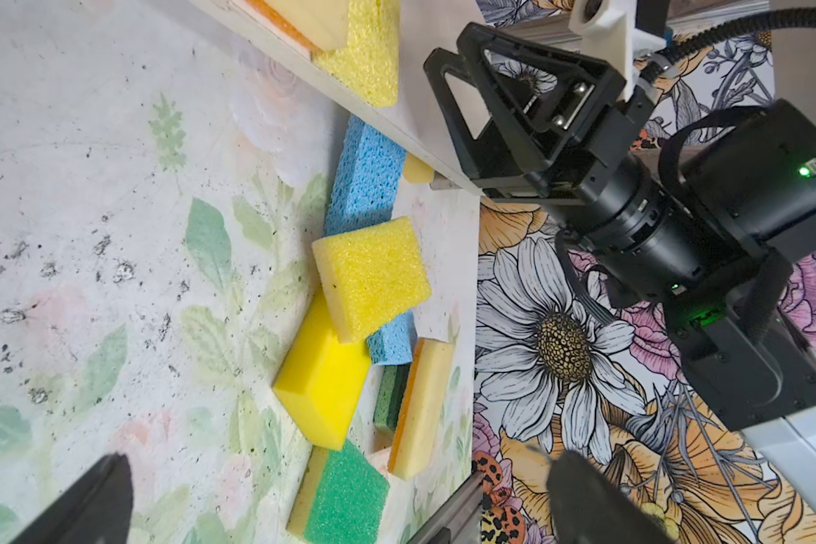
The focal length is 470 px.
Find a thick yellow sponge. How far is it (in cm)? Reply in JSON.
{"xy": [371, 270], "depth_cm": 34.7}
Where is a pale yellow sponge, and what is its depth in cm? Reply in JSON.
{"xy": [362, 65], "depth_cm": 25.8}
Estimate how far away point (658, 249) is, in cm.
28.8
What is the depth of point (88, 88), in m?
0.205
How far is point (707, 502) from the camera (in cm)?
67.4
